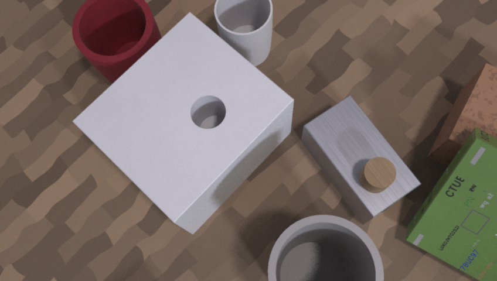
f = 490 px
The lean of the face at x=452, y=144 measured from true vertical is 0°.
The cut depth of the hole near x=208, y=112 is 1.3 inches.
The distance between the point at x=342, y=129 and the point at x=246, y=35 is 3.1 inches.
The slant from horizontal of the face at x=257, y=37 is 90°.
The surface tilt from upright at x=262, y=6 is 1°.
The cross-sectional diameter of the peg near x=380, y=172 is 0.7 inches.
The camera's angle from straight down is 17°.
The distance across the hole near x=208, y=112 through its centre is 0.8 inches.
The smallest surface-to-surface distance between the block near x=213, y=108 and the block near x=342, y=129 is 0.3 inches.
